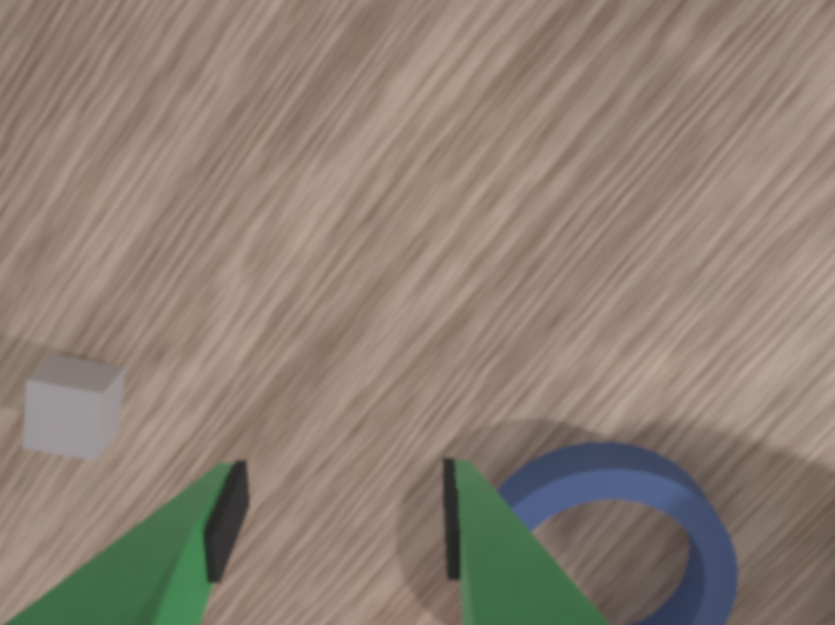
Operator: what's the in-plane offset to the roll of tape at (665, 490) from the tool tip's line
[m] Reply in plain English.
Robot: Adjust 0.103 meters right and 0.083 meters down.
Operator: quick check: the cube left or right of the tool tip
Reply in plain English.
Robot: That's left.
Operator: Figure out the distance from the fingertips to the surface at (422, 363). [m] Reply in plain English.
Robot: I'd put it at 0.199 meters.
